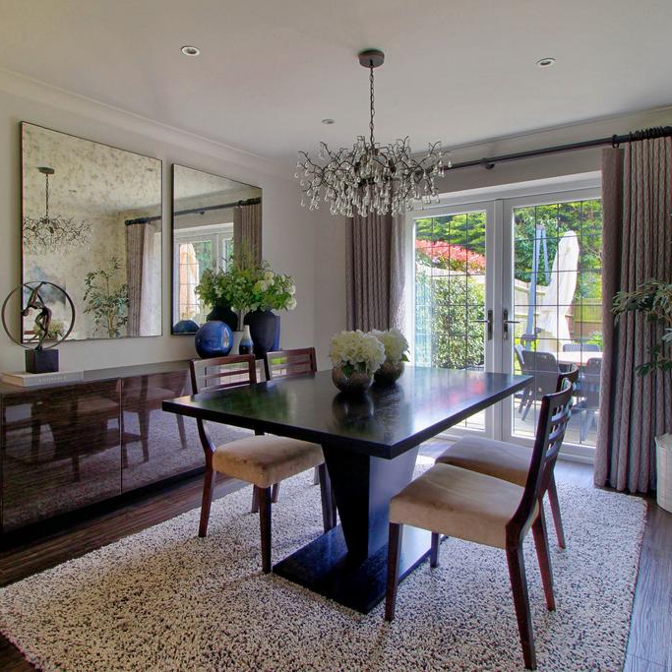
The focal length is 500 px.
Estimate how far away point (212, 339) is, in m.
3.56
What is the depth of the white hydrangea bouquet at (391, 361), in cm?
255.7
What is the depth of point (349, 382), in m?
2.27
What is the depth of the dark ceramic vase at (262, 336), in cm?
387.9
